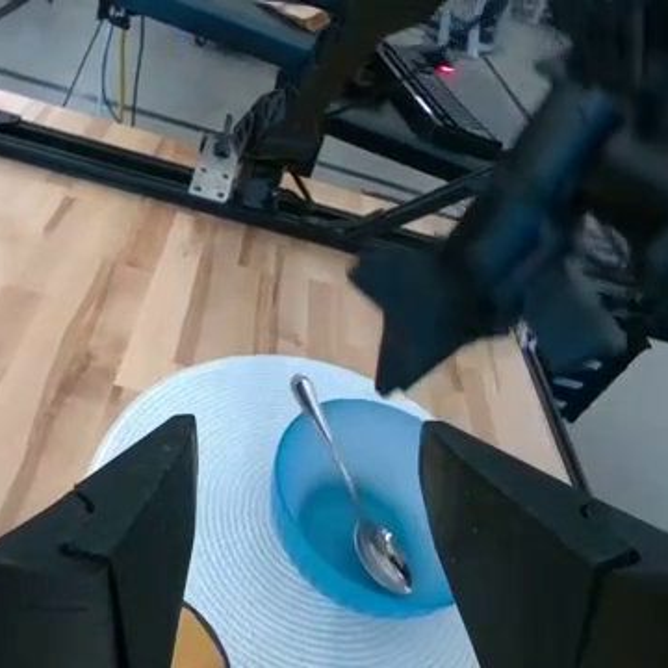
fingertip-to-metal spoon located at <353, 500> displacement: right 0.065 meters, down 0.241 meters, forward 0.328 meters
